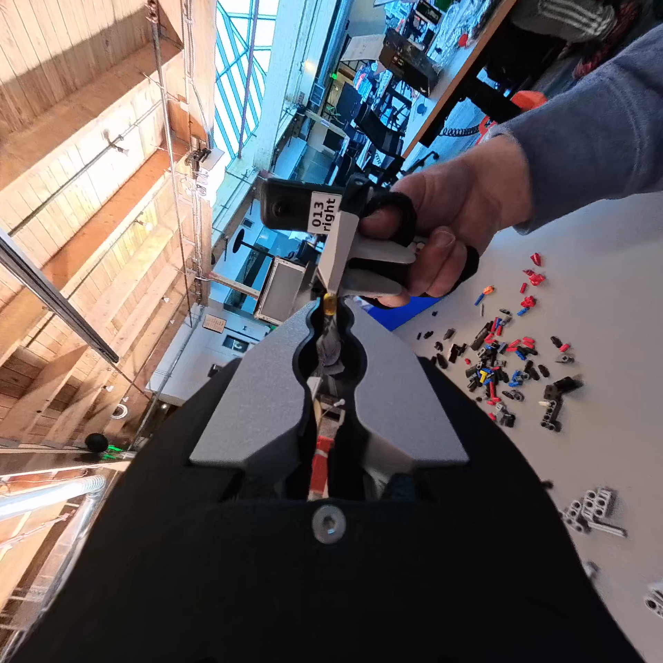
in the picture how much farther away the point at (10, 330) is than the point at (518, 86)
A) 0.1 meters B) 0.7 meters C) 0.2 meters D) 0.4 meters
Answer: B)
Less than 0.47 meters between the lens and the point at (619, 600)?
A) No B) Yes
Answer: B)
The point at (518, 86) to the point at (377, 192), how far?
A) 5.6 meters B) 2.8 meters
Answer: B)
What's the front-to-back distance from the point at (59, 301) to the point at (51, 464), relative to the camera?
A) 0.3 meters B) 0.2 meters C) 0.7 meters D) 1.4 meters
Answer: C)
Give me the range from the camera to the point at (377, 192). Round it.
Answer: 0.2 meters
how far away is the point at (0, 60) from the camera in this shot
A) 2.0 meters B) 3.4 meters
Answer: A)
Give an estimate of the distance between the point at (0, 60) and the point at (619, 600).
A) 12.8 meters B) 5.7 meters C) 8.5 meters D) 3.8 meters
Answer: D)
